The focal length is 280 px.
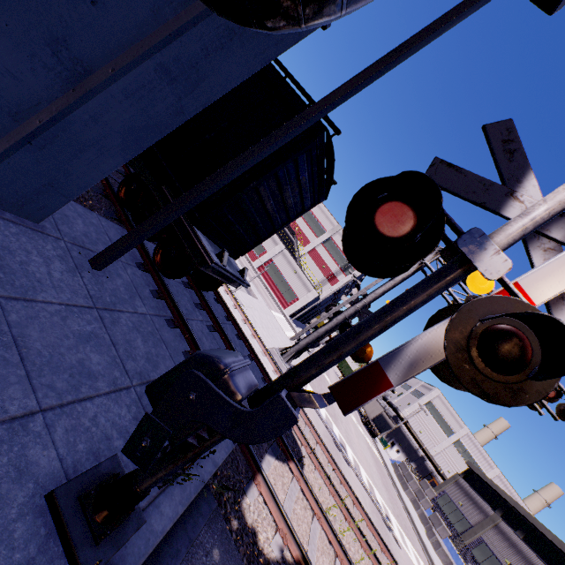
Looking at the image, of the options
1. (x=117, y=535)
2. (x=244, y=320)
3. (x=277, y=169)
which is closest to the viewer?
(x=117, y=535)

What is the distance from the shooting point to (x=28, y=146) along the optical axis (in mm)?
3152

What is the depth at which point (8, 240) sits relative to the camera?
336 cm

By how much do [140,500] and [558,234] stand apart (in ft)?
13.7

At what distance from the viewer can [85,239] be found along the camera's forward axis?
486 cm

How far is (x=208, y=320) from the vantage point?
805cm

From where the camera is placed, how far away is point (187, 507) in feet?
11.8

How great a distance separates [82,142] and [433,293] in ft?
13.9

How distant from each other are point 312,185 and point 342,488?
10347 millimetres

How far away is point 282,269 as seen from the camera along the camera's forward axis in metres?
38.8

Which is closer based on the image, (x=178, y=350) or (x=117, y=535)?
(x=117, y=535)

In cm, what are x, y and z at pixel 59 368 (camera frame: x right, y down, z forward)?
(-232, 90, 294)

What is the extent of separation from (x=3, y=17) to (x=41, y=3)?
336 millimetres

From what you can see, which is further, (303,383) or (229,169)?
(229,169)

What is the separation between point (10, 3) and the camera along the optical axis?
2381mm

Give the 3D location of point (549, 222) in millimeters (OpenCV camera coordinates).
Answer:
(2282, -509, 2414)

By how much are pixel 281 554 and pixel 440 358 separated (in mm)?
4517

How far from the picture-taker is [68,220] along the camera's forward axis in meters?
4.77

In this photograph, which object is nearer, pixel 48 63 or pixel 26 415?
pixel 26 415

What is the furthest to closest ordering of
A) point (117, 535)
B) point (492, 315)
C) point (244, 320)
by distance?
point (244, 320)
point (117, 535)
point (492, 315)

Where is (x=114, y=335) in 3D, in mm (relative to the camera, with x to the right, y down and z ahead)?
(-2391, 759, 4016)

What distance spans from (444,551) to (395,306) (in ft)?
105

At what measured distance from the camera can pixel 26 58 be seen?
8.91ft
